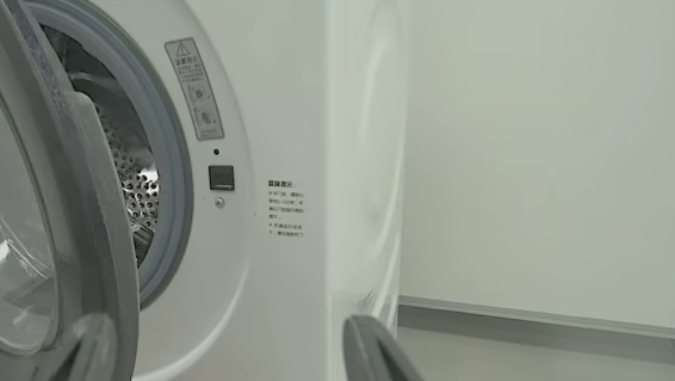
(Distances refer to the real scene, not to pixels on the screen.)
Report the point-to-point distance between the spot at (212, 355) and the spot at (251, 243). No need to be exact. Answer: around 11 centimetres
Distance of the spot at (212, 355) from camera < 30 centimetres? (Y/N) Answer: N
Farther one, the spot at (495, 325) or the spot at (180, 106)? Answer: the spot at (495, 325)
